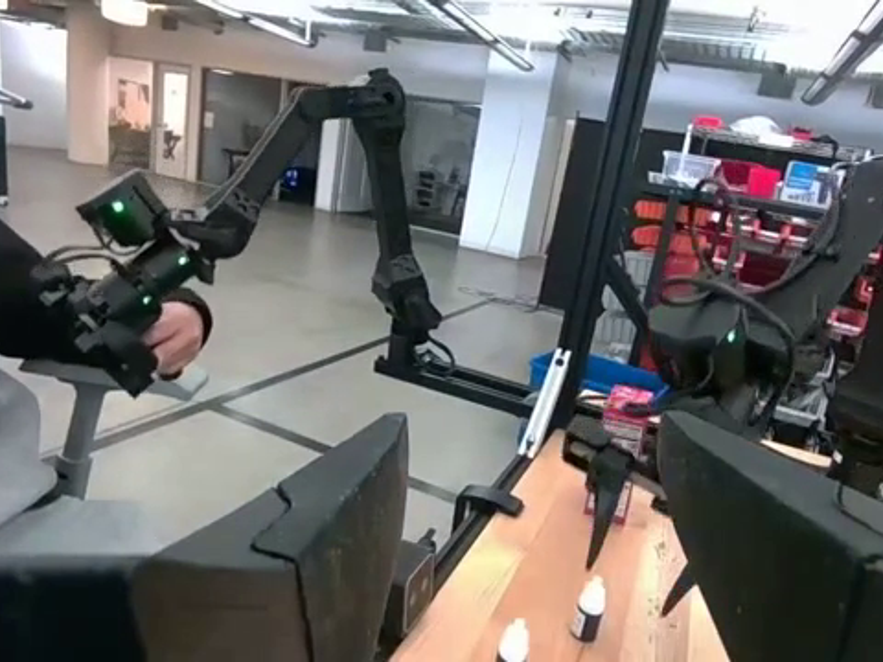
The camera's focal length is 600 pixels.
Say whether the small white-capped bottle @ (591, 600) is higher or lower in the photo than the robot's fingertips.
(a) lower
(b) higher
(a) lower

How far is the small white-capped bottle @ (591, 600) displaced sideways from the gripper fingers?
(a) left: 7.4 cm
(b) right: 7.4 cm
(b) right: 7.4 cm

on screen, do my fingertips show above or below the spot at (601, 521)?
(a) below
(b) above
(b) above

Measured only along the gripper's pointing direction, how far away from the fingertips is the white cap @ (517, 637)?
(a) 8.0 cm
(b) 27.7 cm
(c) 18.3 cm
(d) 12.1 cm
(c) 18.3 cm

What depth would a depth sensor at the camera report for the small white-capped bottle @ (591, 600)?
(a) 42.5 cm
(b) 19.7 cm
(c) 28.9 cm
(a) 42.5 cm

